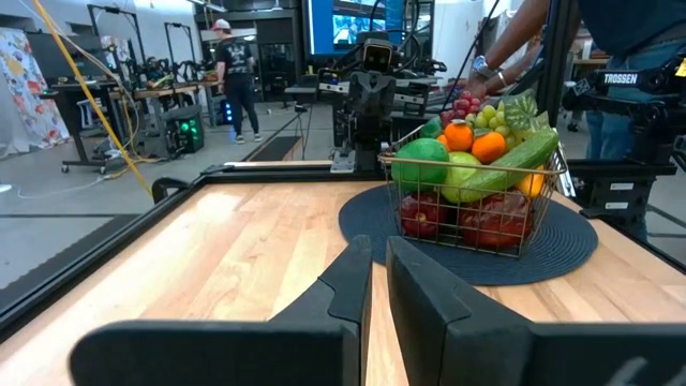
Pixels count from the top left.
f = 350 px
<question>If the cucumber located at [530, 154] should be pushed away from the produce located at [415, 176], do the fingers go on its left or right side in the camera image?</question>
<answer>left</answer>
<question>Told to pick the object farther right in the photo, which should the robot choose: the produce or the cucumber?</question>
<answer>the cucumber</answer>
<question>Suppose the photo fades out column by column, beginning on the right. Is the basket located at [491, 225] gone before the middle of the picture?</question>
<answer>yes</answer>
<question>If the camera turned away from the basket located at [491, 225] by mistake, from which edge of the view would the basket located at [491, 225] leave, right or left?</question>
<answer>right</answer>
